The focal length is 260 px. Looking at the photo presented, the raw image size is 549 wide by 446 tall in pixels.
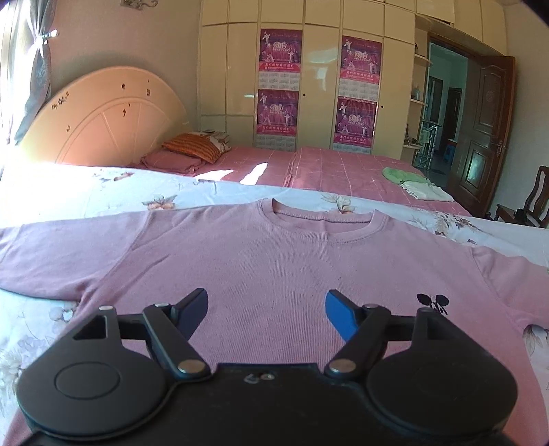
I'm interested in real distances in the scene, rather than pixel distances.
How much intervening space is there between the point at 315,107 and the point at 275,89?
42.8 centimetres

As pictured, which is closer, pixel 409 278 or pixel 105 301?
pixel 105 301

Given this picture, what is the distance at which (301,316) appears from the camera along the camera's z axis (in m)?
0.233

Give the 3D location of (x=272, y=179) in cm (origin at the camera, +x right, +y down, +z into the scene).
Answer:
(1.9, -30.7, 139.5)

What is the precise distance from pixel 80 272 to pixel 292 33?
2517 mm

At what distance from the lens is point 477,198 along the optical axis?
7.969 ft

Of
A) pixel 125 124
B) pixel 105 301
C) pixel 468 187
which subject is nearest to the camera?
pixel 105 301

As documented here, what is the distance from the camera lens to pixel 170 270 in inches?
10.85

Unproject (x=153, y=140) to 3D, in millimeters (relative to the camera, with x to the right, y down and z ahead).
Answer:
(-795, -658, 1567)

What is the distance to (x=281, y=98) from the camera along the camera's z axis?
2202 mm

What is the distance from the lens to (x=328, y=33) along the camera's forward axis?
70.32 inches

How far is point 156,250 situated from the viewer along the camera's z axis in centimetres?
30.3

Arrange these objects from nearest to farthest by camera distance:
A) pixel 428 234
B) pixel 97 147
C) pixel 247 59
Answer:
pixel 428 234, pixel 97 147, pixel 247 59

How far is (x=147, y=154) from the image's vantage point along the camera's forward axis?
1522mm

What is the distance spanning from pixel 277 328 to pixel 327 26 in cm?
257.6

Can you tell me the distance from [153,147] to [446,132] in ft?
16.376

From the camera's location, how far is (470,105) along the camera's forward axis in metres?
2.319

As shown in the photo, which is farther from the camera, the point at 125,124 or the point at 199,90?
the point at 199,90

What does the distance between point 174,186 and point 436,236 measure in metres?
0.485

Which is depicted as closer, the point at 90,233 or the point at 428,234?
the point at 90,233

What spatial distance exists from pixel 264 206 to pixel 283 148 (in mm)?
2199

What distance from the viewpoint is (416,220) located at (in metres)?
0.414

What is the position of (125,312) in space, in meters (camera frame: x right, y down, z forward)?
(-0.141, 0.075, 0.218)
